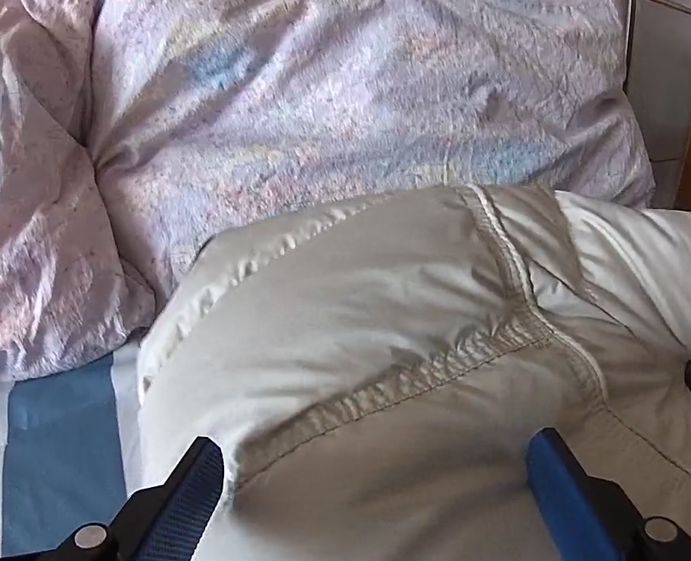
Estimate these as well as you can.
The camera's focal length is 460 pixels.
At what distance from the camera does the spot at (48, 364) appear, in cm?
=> 31.1 cm
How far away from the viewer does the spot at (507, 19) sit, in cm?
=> 34.3 cm
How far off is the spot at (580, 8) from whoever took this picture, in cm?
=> 38.4 cm
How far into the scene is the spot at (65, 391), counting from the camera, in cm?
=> 30.3 cm
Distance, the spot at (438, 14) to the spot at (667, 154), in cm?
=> 121.2 cm
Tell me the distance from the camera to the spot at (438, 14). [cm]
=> 32.6 cm
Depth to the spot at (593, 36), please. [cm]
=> 38.4 cm
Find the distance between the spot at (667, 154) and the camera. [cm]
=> 111.8 cm
